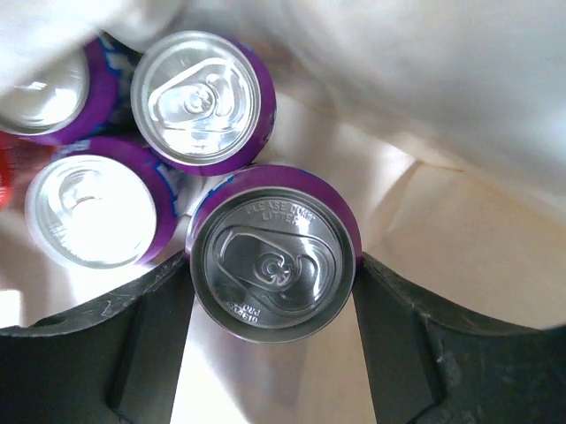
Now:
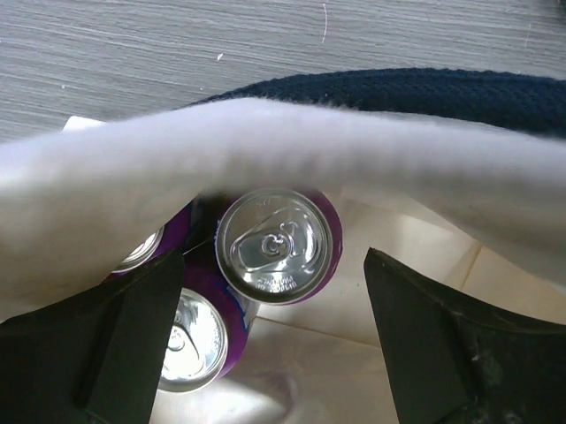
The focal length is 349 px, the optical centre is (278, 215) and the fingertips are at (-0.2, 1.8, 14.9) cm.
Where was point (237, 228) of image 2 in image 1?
[158, 76]
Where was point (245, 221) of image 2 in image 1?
[168, 71]
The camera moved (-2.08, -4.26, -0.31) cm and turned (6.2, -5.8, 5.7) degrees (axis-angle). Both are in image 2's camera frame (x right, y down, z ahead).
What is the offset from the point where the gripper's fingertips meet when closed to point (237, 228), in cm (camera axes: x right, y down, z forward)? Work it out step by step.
In image 1: (158, 76)
Lens distortion: small
With the camera's turn undone = (158, 76) rotated by (-6.2, 5.8, -5.7) degrees = (189, 131)
Disparity in y = 131 - 228 = -97 px
Pixels from centre = 131 - 215 = -84 px
Depth = (focal length * move down - pixels from centre * move ahead) / disparity = (349 * (-4.26) - (-84) * (-0.31)) / (-97) = (-1486.74 - 26.04) / (-97) = -1512.78 / (-97) = 15.6 cm
Right of the camera = (x - centre x) * depth / focal length = (237 - 278) * 15.6 / 349 = -1.8 cm
Down from the camera = (y - centre y) * depth / focal length = (228 - 215) * 15.6 / 349 = 0.6 cm
Offset = (right, down, depth) - fingertips = (-1.8, 0.6, 15.6) - (-0.2, 1.8, 14.9) = (-1.6, -1.2, 0.7) cm
Between the fingers? maybe
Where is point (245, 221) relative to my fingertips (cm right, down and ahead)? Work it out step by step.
In image 1: (168, 71)
Lens distortion: small
With the camera's turn undone = (168, 71) rotated by (-6.2, 5.8, -5.7) degrees = (198, 126)
Disparity in y = 126 - 221 = -95 px
Pixels from centre = 126 - 215 = -89 px
Depth = (focal length * move down - pixels from centre * move ahead) / disparity = (349 * (-4.26) - (-89) * (-0.31)) / (-95) = (-1486.74 - 27.59) / (-95) = -1514.33 / (-95) = 15.9 cm
Right of the camera = (x - centre x) * depth / focal length = (245 - 278) * 15.9 / 349 = -1.5 cm
Down from the camera = (y - centre y) * depth / focal length = (221 - 215) * 15.9 / 349 = 0.3 cm
Offset = (right, down, depth) - fingertips = (-1.5, 0.3, 15.9) - (-0.2, 1.8, 14.9) = (-1.3, -1.5, 1.0) cm
Between the fingers? no
